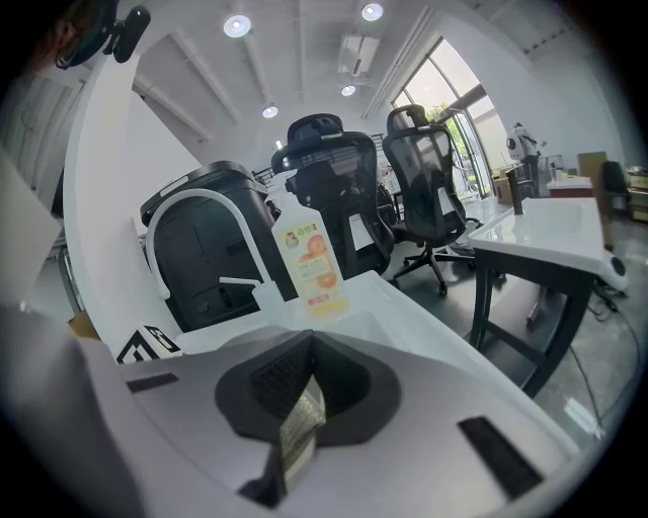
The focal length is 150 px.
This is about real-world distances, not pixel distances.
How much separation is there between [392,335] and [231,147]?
632.4 cm

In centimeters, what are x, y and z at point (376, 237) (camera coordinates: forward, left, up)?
(71.5, -28.3, 10.1)

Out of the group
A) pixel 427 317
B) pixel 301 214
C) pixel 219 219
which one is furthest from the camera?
pixel 219 219

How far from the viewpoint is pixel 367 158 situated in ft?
2.11

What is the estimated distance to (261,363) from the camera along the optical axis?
0.06 metres

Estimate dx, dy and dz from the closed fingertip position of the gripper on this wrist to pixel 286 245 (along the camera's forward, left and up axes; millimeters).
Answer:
(166, 51, 76)

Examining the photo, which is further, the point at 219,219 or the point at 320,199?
the point at 320,199

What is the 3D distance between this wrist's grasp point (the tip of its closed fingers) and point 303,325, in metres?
0.22

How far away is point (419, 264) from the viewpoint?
107.0 centimetres

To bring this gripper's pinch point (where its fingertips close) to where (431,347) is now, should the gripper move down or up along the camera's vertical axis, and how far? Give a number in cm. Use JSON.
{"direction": "down", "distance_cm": 5.5}

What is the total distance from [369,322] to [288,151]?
64.7cm

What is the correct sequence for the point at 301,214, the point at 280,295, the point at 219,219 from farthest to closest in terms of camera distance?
1. the point at 219,219
2. the point at 280,295
3. the point at 301,214

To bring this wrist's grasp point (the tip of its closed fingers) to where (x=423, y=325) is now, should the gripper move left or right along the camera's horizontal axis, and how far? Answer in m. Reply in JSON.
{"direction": "right", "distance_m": 0.153}

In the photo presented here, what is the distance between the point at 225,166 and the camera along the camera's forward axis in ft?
1.50

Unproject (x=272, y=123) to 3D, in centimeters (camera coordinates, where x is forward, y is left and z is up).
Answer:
(414.1, 153.9, 459.8)

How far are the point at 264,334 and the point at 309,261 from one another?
0.575 ft

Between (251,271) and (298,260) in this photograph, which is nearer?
(298,260)

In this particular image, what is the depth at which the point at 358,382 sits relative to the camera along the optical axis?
61mm

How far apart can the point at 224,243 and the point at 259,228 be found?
0.471 ft

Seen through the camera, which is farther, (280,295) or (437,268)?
(437,268)

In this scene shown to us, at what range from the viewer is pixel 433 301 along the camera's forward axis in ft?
2.69

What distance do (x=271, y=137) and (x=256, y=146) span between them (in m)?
0.61

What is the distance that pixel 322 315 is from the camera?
301mm

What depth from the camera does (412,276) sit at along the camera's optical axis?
1153 mm

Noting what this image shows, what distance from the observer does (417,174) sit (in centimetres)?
72.6

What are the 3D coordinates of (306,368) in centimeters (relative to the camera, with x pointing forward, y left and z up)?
(9.4, 0.8, -7.8)

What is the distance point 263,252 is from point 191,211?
321mm
